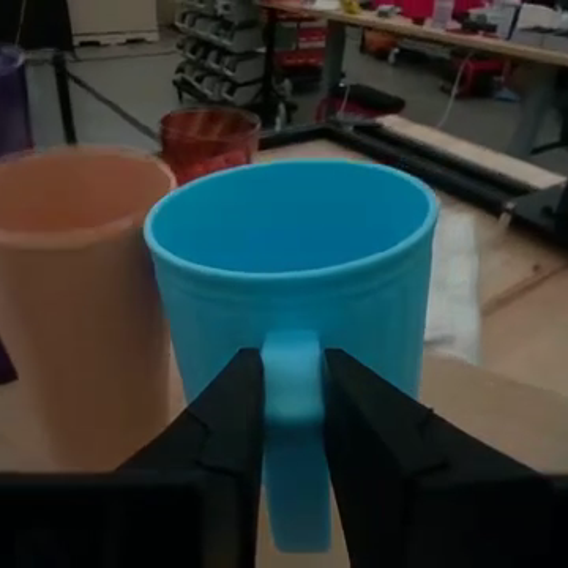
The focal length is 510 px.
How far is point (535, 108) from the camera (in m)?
2.17
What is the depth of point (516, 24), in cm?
222.7
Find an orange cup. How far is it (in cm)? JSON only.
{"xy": [48, 207], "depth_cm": 21.0}
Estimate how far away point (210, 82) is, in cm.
357.2
